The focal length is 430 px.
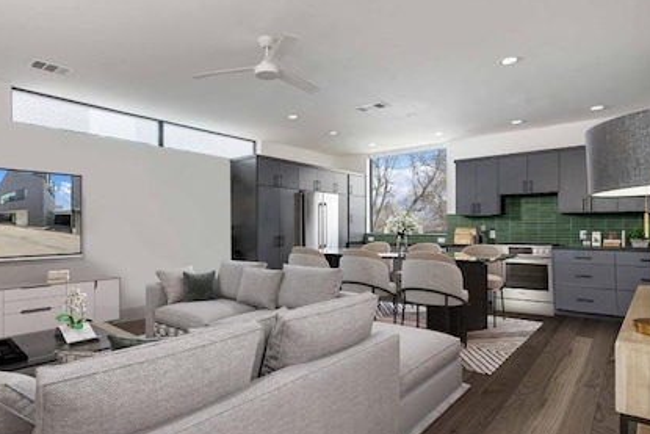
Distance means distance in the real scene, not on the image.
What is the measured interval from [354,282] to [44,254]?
133 inches

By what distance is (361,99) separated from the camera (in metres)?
5.14

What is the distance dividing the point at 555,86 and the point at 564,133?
2.07 m

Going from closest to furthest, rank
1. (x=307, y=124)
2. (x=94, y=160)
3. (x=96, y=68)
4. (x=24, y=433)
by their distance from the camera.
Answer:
(x=24, y=433) → (x=96, y=68) → (x=94, y=160) → (x=307, y=124)

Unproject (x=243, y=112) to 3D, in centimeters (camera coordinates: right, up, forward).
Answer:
(-107, 134, 553)

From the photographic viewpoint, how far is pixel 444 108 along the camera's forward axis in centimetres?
559

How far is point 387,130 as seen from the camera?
675 cm

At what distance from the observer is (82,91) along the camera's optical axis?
459 centimetres

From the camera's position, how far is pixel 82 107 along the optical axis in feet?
16.6

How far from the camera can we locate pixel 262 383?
1.54m

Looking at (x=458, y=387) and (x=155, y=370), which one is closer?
(x=155, y=370)

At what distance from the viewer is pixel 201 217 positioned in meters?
6.20

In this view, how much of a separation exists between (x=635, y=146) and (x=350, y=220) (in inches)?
279

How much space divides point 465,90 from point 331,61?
5.67 ft

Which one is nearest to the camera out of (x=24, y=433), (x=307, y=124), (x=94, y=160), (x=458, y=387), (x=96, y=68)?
(x=24, y=433)

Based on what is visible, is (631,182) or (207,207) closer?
(631,182)

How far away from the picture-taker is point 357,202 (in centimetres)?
859

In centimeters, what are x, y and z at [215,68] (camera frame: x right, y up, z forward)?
(-105, 140, 406)

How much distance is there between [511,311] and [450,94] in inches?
128

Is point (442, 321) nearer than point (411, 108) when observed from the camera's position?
Yes

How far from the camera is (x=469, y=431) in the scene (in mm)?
2517

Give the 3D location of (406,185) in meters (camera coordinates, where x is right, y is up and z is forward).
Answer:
(1.51, 0.59, 8.44)

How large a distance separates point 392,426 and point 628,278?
471 centimetres
